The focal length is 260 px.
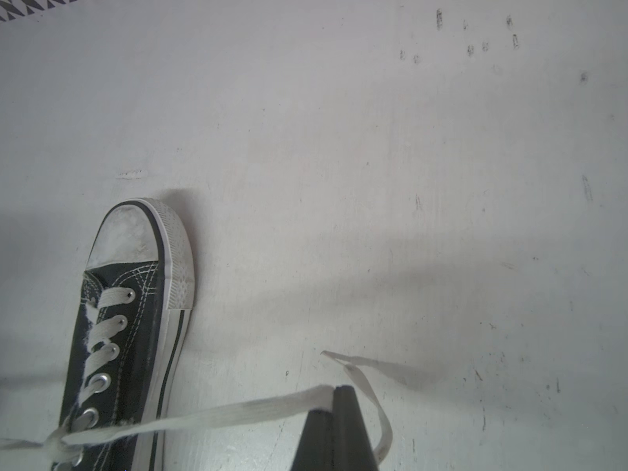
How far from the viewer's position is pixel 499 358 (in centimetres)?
14.7

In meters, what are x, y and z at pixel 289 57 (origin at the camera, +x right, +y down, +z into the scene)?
(-0.023, -0.161, 0.259)

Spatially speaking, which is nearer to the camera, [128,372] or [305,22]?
[128,372]

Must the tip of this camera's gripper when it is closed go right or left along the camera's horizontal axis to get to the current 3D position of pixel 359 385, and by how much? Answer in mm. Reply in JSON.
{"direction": "right", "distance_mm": 24}

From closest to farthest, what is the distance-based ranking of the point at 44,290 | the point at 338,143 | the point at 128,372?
the point at 128,372 → the point at 338,143 → the point at 44,290

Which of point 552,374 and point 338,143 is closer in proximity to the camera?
point 552,374

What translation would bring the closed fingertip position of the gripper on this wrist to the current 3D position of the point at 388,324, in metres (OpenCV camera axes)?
(0.043, -0.002, 0.072)

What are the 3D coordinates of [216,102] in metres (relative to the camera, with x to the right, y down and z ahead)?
(-0.096, -0.122, 0.262)

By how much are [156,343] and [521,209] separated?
247 millimetres

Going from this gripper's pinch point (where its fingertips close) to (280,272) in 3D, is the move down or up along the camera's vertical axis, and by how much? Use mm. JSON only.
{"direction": "up", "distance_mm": 28}

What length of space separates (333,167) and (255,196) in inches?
2.61

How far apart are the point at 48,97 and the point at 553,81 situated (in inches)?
21.10

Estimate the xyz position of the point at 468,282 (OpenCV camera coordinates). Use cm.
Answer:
(9.3, 2.7, 16.2)

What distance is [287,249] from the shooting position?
0.639 ft

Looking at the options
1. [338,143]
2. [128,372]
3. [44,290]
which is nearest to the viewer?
[128,372]

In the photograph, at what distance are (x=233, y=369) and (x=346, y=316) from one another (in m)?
0.085

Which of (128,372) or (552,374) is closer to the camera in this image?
(552,374)

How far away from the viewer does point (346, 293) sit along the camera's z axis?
0.578 feet

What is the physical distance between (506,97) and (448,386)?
0.189 metres

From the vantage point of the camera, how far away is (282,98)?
9.56 inches

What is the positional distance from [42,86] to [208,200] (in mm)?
339

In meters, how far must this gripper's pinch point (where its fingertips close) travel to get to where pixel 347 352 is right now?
0.075

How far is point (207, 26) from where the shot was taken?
306 millimetres

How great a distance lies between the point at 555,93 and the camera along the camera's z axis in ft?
0.617

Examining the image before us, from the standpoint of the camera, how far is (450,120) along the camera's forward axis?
0.199 m

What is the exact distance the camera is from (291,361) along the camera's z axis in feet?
0.559

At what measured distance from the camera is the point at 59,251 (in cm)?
24.9
